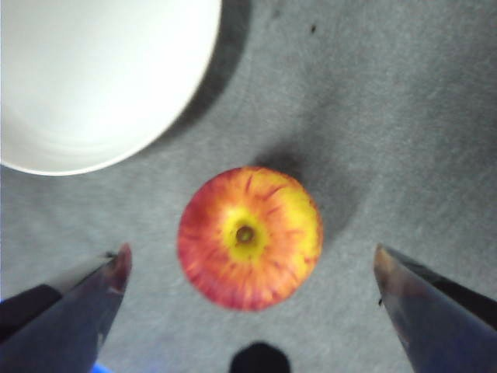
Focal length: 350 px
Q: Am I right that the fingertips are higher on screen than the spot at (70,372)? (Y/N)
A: Y.
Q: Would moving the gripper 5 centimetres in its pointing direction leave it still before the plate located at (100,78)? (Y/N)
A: Y.
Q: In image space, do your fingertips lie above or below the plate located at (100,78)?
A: Below.
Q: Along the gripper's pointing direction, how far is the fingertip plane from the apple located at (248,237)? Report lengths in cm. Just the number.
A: 2.1
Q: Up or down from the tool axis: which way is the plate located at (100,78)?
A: up
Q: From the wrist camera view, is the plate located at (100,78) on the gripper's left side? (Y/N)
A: Y.
